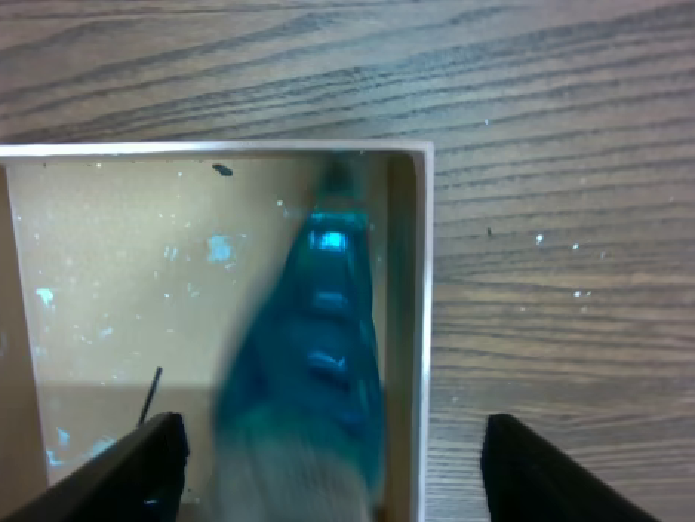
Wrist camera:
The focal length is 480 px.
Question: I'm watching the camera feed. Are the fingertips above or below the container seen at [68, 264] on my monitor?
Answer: The fingertips appear below the container seen at [68, 264] in the photo.

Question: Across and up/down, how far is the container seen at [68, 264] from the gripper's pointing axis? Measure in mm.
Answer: You'd move 127 millimeters left and 26 millimeters down.

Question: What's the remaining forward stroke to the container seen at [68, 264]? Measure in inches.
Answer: I'd say 5.5 inches.

